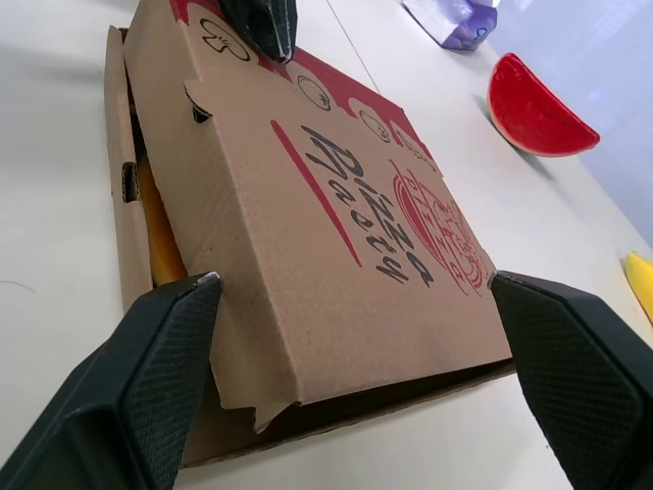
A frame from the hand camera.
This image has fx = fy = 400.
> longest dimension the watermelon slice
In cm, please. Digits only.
12.3
